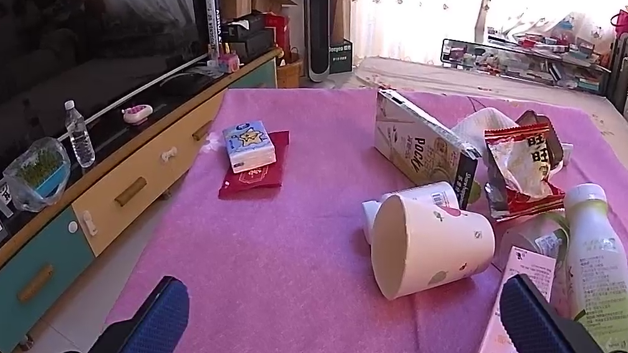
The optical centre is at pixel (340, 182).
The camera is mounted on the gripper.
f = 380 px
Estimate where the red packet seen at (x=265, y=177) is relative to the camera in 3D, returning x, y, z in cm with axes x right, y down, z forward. -8.8, 0.2, 45.4
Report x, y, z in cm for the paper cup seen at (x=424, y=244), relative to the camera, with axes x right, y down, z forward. 6.6, 5.4, 29.1
